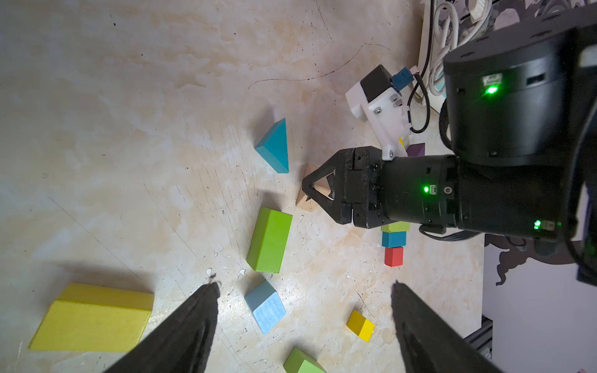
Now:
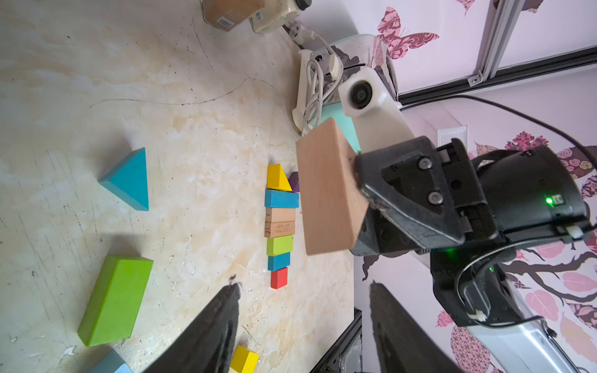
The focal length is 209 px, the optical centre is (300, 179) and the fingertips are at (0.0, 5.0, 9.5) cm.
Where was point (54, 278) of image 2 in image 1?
[233, 217]
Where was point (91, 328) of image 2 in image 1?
[256, 257]
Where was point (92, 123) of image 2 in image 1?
[250, 101]
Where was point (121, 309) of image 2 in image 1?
[273, 249]
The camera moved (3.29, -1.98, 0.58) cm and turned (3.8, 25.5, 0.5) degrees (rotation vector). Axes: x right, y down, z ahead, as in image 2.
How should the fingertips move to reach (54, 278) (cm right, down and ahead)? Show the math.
Same point in image 1: (233, 217)
Lens distortion: small
Corrected for the turn = (233, 217) rotated by (-3.8, -25.5, -0.5) degrees = (101, 247)
Disparity in x = 101 - 54 = 47 px
Pixels from centre = 101 - 300 = -199 px
Depth = (focal length * move right - pixels from centre * move ahead) / disparity = (209 * 3.29 - (-199) * 0.58) / 47 = (687.61 - (-115.42)) / 47 = 803.03 / 47 = 17.1 cm
Right of the camera ≈ -20.2 cm
Down from the camera ≈ 7.6 cm
Offset = (right, down, depth) - fingertips = (-20.2, 7.6, 17.1) - (0.0, 5.0, 9.5) = (-20.2, 2.6, 7.6) cm
Would the fingertips close on that exact spot? no
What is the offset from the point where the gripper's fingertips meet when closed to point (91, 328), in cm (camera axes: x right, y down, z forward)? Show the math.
Same point in image 1: (256, 257)
Lens distortion: small
Corrected for the turn = (256, 257) rotated by (-3.8, -25.5, -0.5) degrees = (138, 295)
Disparity in x = 138 - 91 = 47 px
Pixels from centre = 138 - 300 = -162 px
Depth = (focal length * move right - pixels from centre * move ahead) / disparity = (209 * 3.29 - (-162) * 0.58) / 47 = (687.61 - (-93.96)) / 47 = 781.57 / 47 = 16.6 cm
Right of the camera ≈ -16.6 cm
Down from the camera ≈ 11.1 cm
Offset = (right, down, depth) - fingertips = (-16.6, 11.1, 16.6) - (0.0, 5.0, 9.5) = (-16.6, 6.1, 7.1) cm
Would the fingertips close on that exact spot? no
